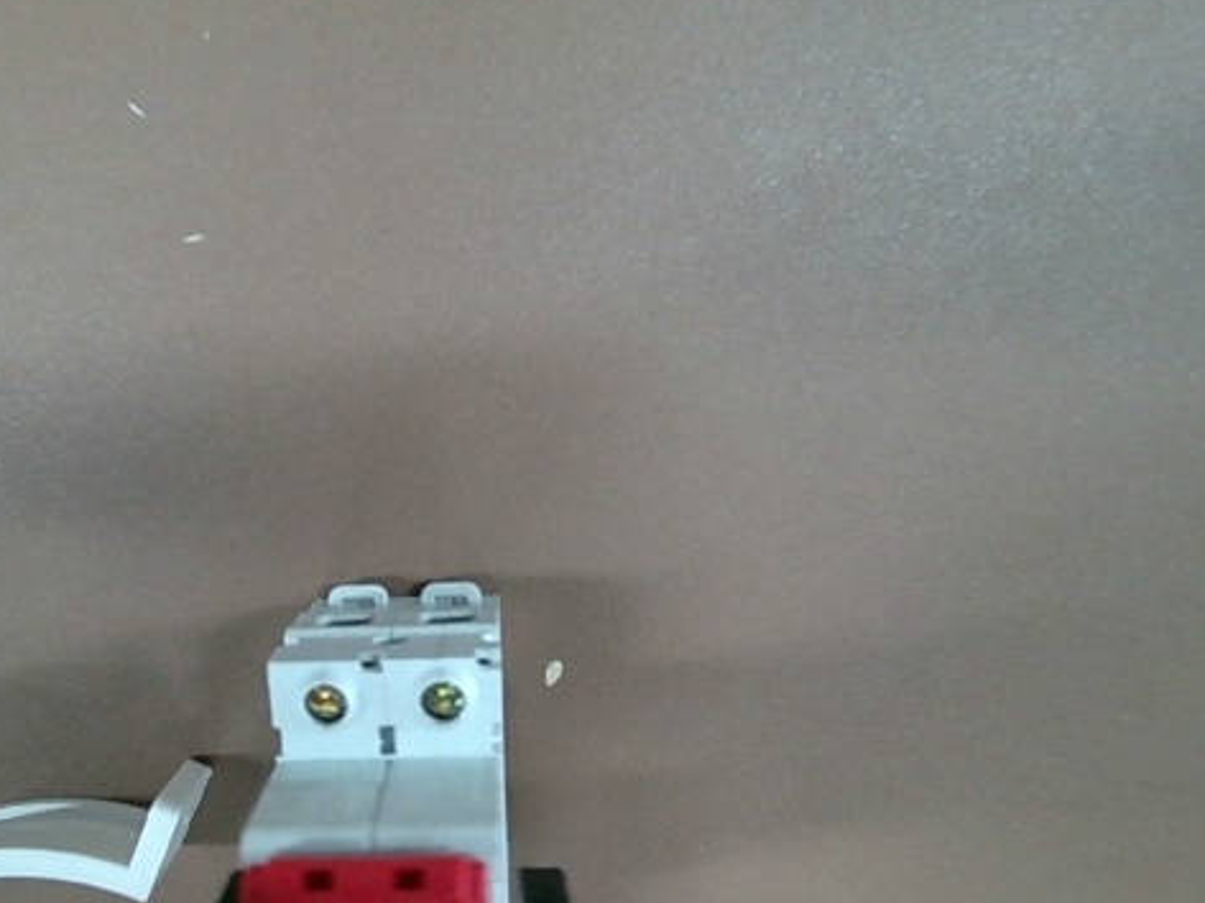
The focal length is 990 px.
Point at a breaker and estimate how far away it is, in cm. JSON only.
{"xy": [371, 848], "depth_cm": 13.4}
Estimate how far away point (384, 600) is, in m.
0.185
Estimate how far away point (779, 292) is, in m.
0.171
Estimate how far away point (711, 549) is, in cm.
18.3
